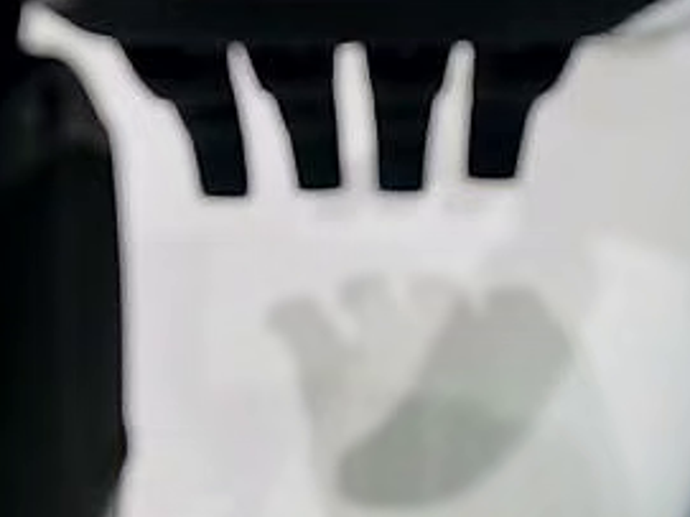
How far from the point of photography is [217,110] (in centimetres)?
12.6

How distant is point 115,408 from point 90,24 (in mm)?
51

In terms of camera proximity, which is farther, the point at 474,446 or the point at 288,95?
the point at 474,446

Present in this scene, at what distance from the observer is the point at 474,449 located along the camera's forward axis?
9.37 inches

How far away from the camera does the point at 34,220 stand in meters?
0.081

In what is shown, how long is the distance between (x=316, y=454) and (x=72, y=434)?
15.9 cm

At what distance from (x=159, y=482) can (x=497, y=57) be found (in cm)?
21.1

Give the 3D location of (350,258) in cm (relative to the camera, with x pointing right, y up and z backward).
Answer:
(0.2, 0.0, -26.3)

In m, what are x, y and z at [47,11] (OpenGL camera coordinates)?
(-0.029, 0.024, -0.075)

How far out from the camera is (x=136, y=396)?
28.2 cm

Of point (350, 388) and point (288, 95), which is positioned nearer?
point (288, 95)

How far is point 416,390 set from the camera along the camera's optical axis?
0.796 ft

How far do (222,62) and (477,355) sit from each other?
153 millimetres

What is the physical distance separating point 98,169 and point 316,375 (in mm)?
174

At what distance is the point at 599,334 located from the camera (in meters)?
0.252

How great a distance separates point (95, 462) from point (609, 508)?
0.202 m

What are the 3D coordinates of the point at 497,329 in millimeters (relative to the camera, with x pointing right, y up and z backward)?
(49, -23, -244)

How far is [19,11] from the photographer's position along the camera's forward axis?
0.074 m

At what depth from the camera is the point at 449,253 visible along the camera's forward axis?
251mm

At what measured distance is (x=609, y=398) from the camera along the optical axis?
25.3 centimetres
